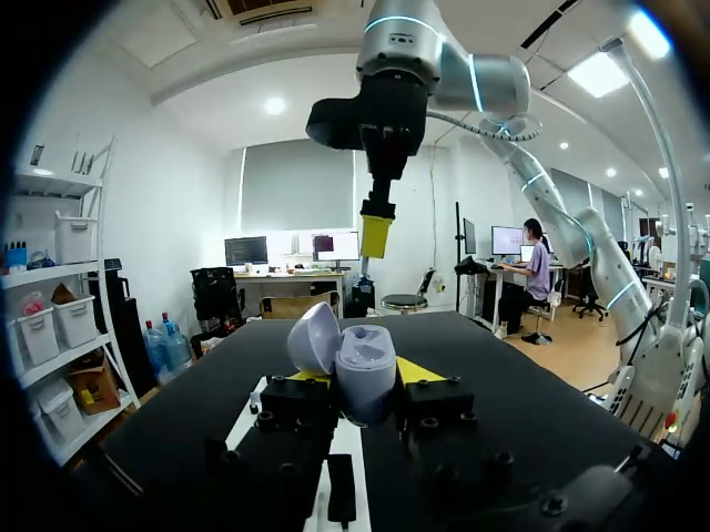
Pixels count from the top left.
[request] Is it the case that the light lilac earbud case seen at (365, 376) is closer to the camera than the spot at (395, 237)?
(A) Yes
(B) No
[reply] A
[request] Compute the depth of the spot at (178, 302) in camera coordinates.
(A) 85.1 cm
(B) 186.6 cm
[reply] B
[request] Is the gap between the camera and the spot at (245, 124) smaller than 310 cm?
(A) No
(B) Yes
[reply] B
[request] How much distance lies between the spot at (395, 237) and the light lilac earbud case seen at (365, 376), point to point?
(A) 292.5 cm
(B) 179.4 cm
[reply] A
